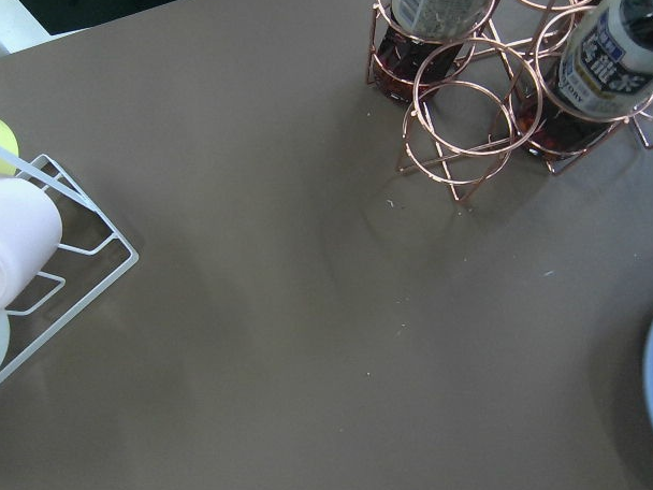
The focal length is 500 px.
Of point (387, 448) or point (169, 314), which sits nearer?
point (387, 448)

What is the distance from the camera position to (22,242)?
11.85 inches

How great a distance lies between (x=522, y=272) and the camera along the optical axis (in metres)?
0.427

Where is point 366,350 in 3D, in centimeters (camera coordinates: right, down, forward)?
(3.4, 8.8, 41.6)

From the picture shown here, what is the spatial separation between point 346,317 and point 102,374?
0.210 m

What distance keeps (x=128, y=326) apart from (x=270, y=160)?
0.189m

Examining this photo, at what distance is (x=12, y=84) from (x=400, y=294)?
415 mm

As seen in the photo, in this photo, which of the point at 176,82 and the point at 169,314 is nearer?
the point at 169,314

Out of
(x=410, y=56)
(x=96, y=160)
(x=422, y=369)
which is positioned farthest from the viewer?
(x=96, y=160)

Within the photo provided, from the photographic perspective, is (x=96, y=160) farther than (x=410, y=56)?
Yes

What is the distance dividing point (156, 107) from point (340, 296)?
0.804 feet

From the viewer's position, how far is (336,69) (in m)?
0.470

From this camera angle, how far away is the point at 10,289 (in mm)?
291

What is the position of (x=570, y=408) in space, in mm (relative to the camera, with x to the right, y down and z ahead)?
(197, 132, 403)

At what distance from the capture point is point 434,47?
36.6cm

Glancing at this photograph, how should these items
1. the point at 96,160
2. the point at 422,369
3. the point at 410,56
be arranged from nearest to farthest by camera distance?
the point at 410,56
the point at 422,369
the point at 96,160

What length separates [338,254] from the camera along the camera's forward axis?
434 millimetres

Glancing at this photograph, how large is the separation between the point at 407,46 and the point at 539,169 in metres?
0.169

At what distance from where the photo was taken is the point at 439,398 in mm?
407

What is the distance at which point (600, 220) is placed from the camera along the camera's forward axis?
1.428 feet

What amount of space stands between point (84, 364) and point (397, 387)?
10.35 inches

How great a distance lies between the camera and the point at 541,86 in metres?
0.335

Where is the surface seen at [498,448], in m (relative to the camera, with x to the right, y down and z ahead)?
(0.137, 0.162, 0.398)
